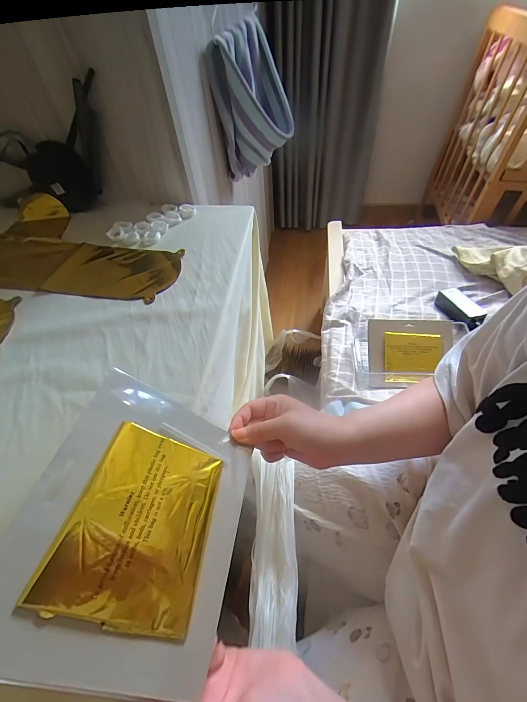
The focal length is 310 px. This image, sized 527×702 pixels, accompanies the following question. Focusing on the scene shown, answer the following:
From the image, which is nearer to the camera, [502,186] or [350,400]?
[350,400]

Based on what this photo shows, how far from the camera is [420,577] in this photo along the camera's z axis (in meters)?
0.313

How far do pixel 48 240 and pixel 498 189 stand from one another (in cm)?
145.7

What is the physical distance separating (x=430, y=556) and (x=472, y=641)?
0.211 feet

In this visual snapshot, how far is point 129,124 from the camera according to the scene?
0.502 meters

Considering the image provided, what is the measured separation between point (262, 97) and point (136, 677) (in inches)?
42.24

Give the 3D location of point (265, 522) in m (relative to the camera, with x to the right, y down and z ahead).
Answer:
(0.004, 0.251, 0.446)

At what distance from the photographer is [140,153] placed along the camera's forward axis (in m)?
0.542

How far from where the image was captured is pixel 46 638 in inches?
7.21

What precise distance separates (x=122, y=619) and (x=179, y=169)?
0.621 metres

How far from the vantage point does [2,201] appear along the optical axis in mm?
627

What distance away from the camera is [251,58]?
2.257 ft

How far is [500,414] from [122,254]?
1.791 ft

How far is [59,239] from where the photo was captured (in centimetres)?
54.6

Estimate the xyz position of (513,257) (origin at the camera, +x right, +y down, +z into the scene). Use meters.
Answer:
(0.761, -0.284, 0.929)

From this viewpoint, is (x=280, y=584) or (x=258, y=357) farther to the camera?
(x=258, y=357)

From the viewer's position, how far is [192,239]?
1.721 ft

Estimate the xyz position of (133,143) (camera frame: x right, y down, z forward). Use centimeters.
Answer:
(-22.4, -35.9, 52.8)

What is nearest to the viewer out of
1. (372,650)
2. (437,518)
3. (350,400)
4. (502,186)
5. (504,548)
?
(504,548)

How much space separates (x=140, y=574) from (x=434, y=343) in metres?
0.730

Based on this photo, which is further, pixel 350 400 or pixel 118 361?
pixel 350 400

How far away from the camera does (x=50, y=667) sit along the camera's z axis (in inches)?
6.97

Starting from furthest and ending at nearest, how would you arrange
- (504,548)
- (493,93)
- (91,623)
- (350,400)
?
(493,93) > (350,400) > (504,548) > (91,623)
